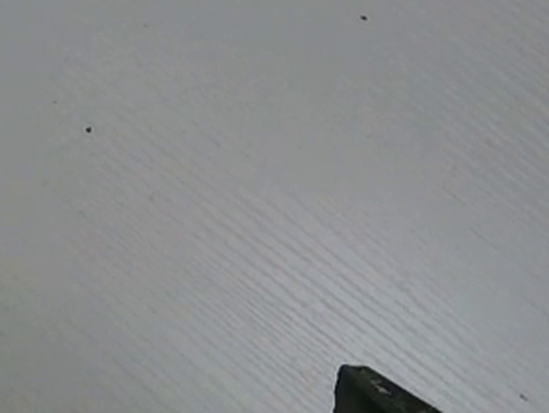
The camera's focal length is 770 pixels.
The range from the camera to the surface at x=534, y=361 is 28 centimetres.
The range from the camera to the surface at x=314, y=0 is 31 centimetres.
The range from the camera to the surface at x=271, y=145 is 29 centimetres.
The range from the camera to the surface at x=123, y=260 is 27 centimetres.
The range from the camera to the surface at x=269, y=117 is 30 centimetres.
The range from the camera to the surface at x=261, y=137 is 29 centimetres.
